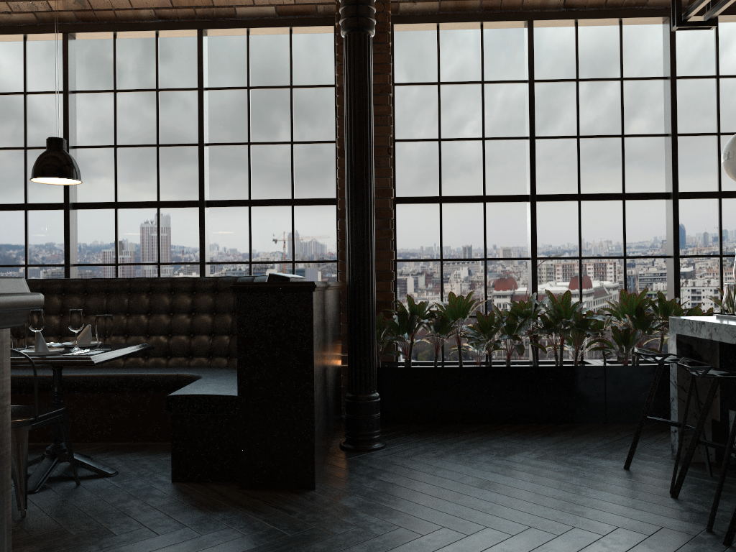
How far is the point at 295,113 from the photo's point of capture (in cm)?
574

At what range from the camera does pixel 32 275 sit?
5.81 m

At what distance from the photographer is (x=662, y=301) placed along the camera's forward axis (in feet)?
17.0

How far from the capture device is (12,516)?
3.17m

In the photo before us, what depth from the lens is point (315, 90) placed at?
5.74 metres

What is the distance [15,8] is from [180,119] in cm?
170

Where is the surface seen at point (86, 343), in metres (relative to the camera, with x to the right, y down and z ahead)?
(-1.78, 0.43, 4.02)

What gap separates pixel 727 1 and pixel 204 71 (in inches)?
162

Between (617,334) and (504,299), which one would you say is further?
(504,299)

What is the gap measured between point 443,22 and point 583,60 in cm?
128

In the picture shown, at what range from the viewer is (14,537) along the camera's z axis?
9.54 feet

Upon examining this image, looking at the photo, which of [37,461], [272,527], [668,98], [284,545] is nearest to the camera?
[284,545]

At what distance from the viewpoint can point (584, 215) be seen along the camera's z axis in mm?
5646

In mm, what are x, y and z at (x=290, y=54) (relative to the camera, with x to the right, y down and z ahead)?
(-703, -1998, 5743)

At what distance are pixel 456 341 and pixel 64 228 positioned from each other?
365 centimetres

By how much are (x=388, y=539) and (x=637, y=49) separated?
482 cm

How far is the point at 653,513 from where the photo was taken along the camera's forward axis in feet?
10.2

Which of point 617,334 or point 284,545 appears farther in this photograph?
point 617,334

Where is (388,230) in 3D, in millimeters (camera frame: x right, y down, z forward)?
(177, -394, 5503)

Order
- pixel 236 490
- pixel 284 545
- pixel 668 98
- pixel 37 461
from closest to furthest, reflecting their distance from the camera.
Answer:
pixel 284 545
pixel 236 490
pixel 37 461
pixel 668 98

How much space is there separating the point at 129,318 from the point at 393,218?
2.36 m

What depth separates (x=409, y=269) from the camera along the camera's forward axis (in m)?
5.69
